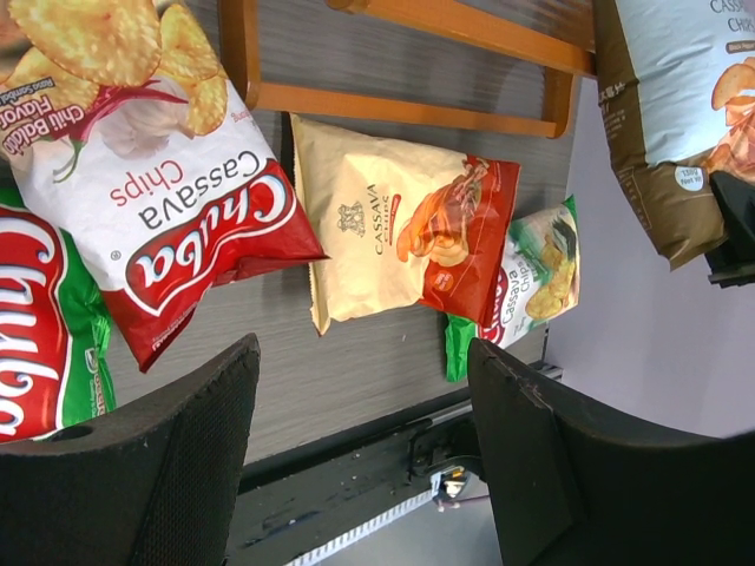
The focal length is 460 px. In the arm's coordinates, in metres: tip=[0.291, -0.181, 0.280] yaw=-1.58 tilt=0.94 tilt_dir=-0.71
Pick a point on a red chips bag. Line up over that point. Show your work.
Red chips bag: pixel (135, 147)
Where the gripper would land: (167, 267)
Error right in the picture ~ -0.016 m
Error up in the picture ~ 0.071 m
Picture right, in the arm's axes = (cos(yaw), sin(yaw)) = (cos(-1.58), sin(-1.58)) = (-0.009, -1.000)
Picture up, in the arm's axes = (-sin(yaw), cos(yaw)) = (1.000, -0.009)
Move = error right * picture right + error up * picture up = -0.016 * (-0.009, -1.000) + 0.071 * (1.000, -0.009) = (0.071, 0.015) m
Goal = tip + move = (0.291, -0.181) + (0.071, 0.015) = (0.362, -0.166) m
Distance to move = sqrt(0.071**2 + 0.015**2) = 0.073 m
Lined up already (within 0.02 m)? 0.073 >= 0.02, so no
